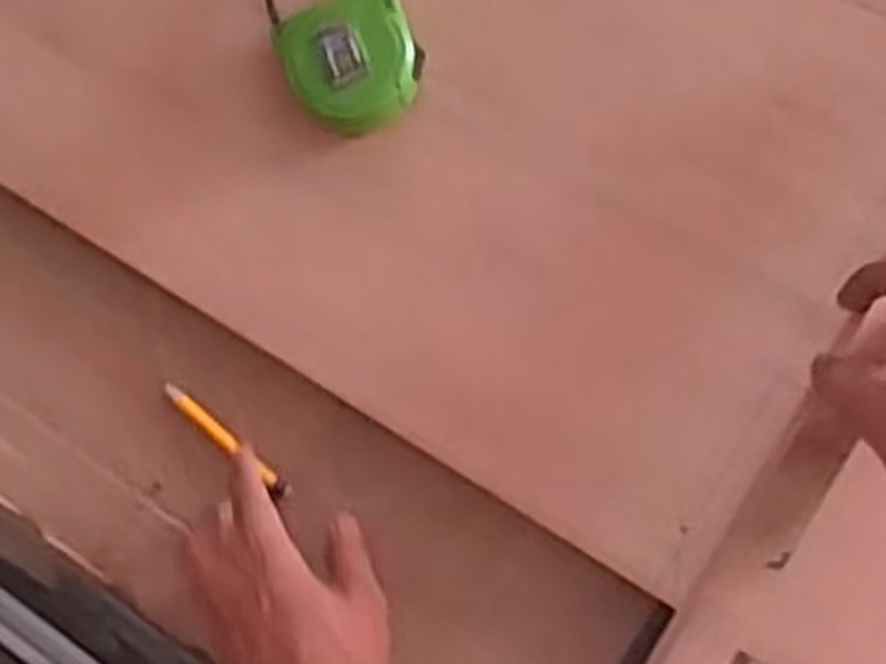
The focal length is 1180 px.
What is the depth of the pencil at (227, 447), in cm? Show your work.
Opposite edges: (164, 383), (286, 497)
Actual size parallel to the image plane ≈ 9.5 cm
Size in the image = √((286 - 164)² + (497 - 383)²) = 167 px
Distance = focal length · actual size / size in the image = 1180 · 9.5 / 167 = 67.1 cm
